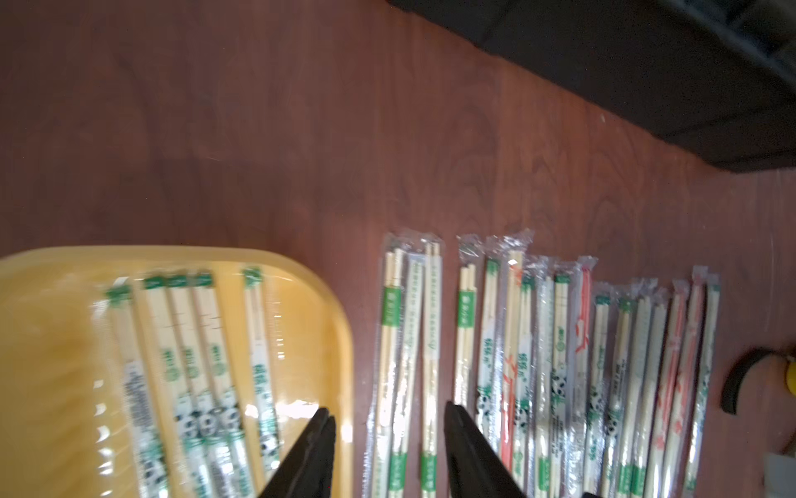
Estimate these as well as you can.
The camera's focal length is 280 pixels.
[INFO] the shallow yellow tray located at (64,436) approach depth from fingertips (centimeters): 3
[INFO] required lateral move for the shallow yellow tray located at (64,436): left
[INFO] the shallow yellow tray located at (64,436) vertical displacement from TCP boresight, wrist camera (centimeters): 7 down
